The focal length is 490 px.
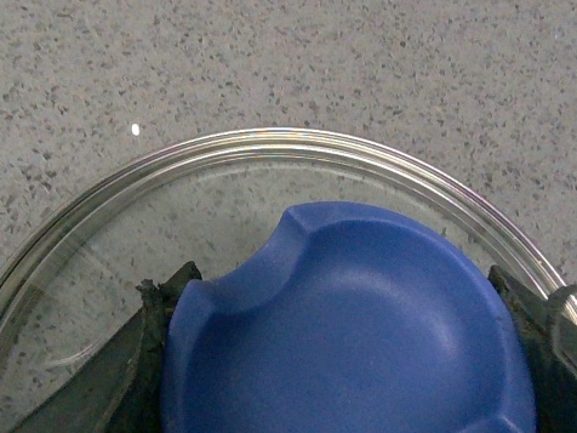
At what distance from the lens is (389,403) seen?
78 millimetres

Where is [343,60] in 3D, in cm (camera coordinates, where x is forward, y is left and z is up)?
(18.9, -2.2, 6.2)

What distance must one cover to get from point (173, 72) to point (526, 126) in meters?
0.135

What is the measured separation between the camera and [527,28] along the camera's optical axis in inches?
8.54

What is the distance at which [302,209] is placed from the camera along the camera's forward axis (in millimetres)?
86

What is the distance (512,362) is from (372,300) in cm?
2.4

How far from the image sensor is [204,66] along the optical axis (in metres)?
0.178

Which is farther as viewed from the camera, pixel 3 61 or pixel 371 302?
pixel 3 61

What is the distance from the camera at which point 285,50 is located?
18.8 centimetres

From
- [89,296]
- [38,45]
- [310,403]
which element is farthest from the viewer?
[38,45]

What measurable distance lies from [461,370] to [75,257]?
4.06 inches

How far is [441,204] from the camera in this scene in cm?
15.2

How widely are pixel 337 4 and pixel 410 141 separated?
3.08 inches

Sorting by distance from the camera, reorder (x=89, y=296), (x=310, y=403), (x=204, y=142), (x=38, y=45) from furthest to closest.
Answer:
(x=38, y=45)
(x=204, y=142)
(x=89, y=296)
(x=310, y=403)

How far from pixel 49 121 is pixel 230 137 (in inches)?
2.39

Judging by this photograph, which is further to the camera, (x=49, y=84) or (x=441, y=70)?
(x=441, y=70)

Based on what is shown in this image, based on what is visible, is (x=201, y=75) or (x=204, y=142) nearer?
(x=204, y=142)

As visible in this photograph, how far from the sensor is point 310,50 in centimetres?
19.0

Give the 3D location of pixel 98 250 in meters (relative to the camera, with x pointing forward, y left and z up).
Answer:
(0.136, 0.053, -0.009)

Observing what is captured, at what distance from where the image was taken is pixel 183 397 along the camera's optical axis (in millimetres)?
71

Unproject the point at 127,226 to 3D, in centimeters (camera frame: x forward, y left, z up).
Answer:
(14.0, 4.6, -0.3)

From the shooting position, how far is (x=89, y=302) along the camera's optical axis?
0.129m
